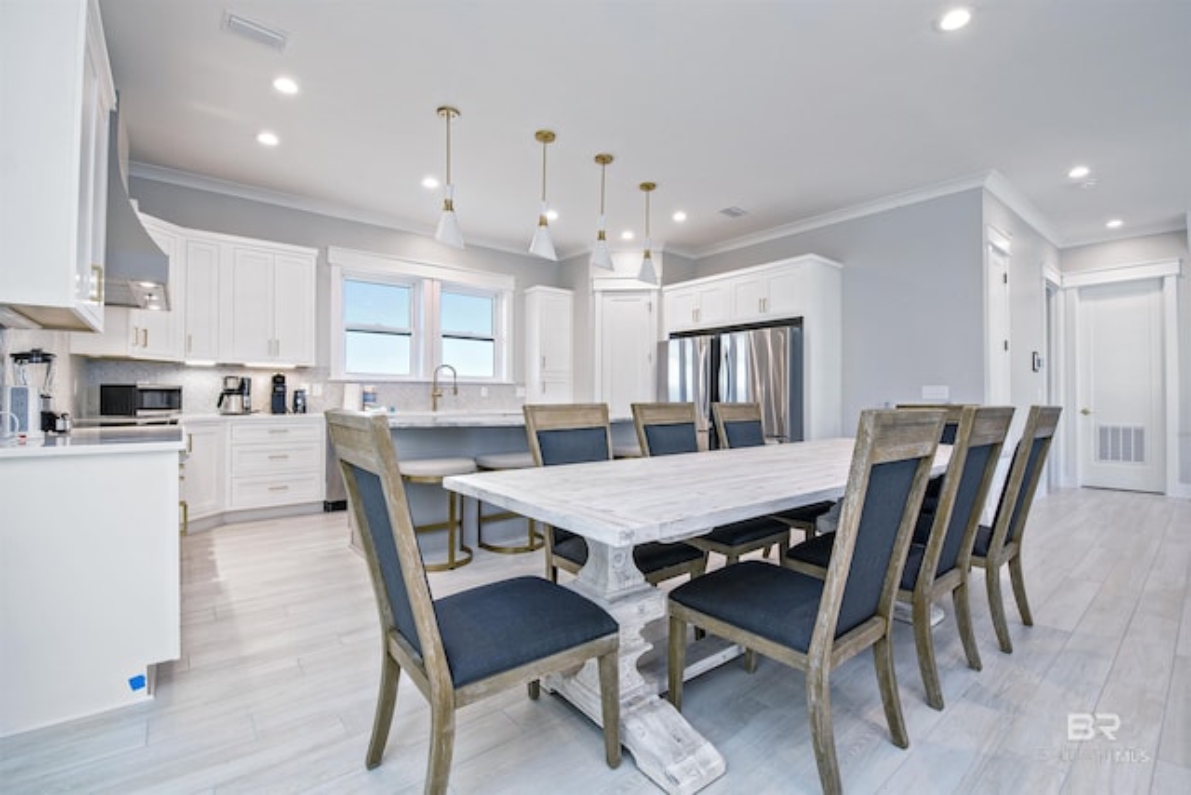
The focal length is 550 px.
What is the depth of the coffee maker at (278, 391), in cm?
453.5
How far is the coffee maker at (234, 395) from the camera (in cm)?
439.5
